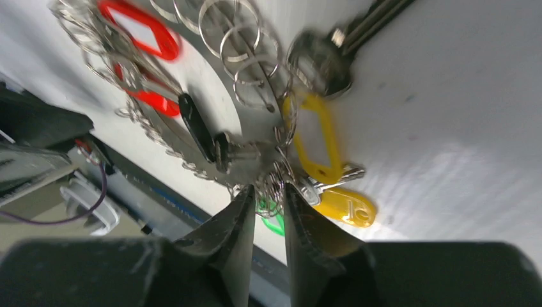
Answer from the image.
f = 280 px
the yellow-tagged key at column 347, row 207 distance (gripper tips)	4.2 cm
